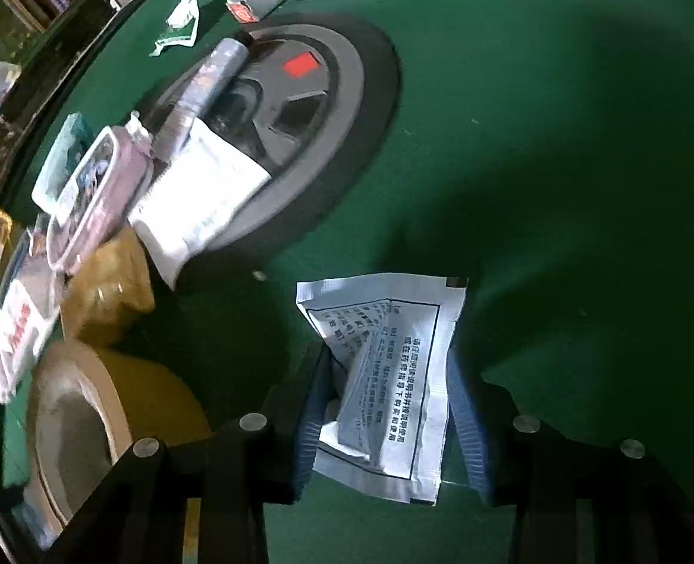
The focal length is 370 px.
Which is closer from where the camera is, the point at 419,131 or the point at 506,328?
the point at 506,328

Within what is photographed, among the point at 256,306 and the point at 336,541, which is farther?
the point at 256,306

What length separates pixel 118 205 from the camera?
0.629 feet

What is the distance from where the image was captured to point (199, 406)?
155 millimetres

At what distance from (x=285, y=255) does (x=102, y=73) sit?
443 millimetres

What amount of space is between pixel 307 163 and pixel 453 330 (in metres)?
0.11

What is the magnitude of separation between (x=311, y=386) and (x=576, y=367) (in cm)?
9.5

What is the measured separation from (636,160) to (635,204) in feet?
0.09

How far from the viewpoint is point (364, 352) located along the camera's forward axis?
0.412ft

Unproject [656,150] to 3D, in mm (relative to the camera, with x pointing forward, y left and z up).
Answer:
(123, -150, 64)

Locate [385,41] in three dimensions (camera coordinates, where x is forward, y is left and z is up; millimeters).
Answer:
(193, -21, 150)

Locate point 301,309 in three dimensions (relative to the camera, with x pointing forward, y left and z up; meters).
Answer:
(0.136, 0.017, -0.010)

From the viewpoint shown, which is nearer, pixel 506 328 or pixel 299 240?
pixel 506 328

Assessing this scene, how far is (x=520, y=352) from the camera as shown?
122 millimetres

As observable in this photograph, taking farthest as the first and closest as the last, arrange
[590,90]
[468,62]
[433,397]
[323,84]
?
1. [323,84]
2. [468,62]
3. [590,90]
4. [433,397]

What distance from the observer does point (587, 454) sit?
6.2 cm

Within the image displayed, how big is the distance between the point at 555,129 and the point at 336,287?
0.13 m

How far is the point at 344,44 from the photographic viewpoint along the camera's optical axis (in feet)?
0.66

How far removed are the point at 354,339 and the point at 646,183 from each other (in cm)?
14.8

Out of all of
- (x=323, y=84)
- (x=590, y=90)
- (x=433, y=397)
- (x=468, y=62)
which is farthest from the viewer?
(x=323, y=84)

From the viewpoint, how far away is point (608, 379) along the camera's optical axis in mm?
108

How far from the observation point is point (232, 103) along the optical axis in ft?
0.70

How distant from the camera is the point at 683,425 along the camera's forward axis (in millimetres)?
89
